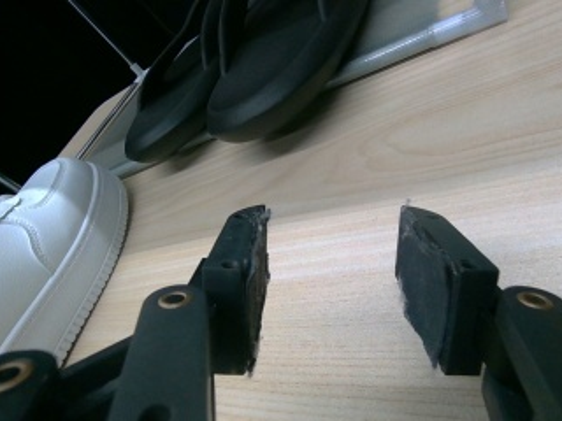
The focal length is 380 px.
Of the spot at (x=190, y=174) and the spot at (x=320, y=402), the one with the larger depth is the spot at (x=190, y=174).
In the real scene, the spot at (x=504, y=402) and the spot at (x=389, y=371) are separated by 2.1in, point to point.
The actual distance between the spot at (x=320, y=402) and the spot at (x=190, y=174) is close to 7.8in.
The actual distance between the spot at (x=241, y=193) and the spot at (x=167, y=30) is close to 65.7in.
